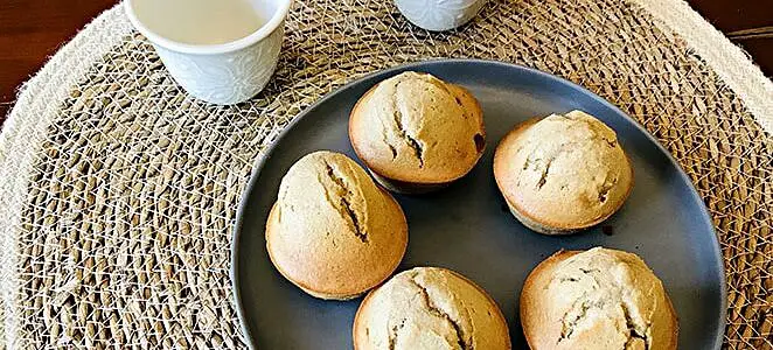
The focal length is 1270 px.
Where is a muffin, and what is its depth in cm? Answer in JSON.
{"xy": [334, 228], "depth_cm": 57.3}
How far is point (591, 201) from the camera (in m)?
0.595
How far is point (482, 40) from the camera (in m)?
0.720
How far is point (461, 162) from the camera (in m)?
0.611
